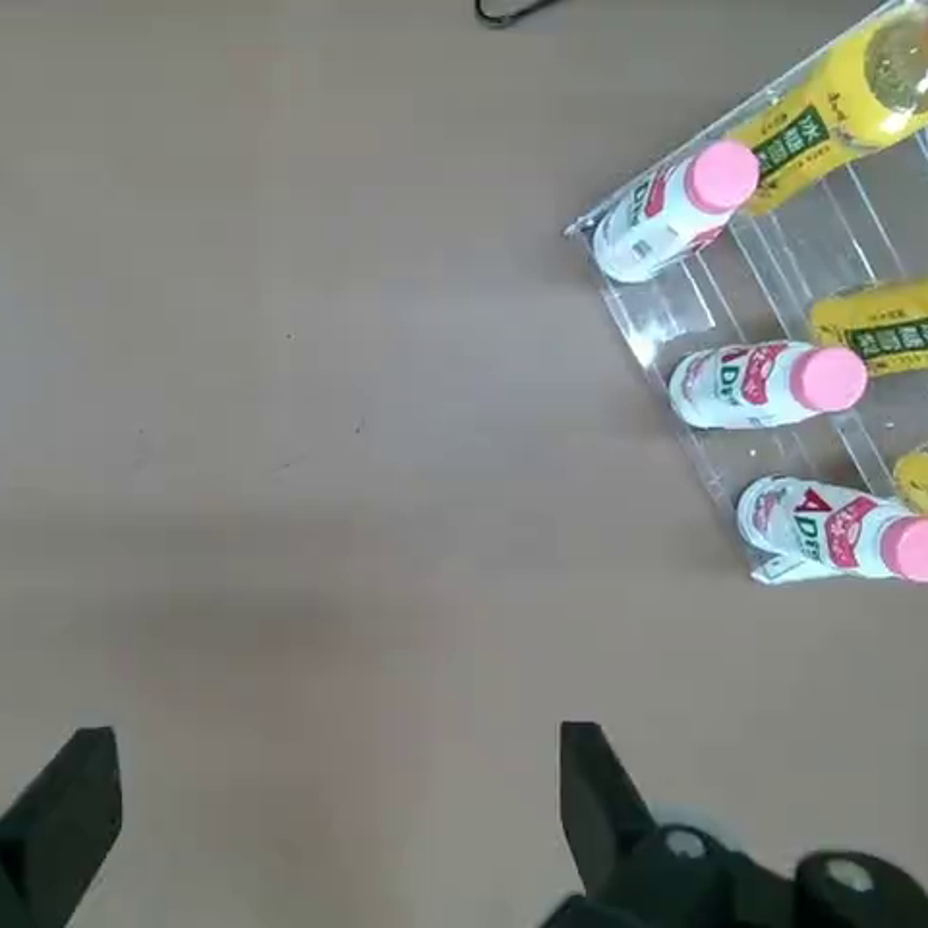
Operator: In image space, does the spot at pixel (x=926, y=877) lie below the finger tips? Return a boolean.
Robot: True
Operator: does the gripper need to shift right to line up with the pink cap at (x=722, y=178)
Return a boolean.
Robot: True
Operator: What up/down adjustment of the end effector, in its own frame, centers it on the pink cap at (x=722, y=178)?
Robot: 191mm up
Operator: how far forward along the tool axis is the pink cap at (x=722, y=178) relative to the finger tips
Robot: 311mm
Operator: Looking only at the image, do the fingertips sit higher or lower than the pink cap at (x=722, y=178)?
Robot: Lower
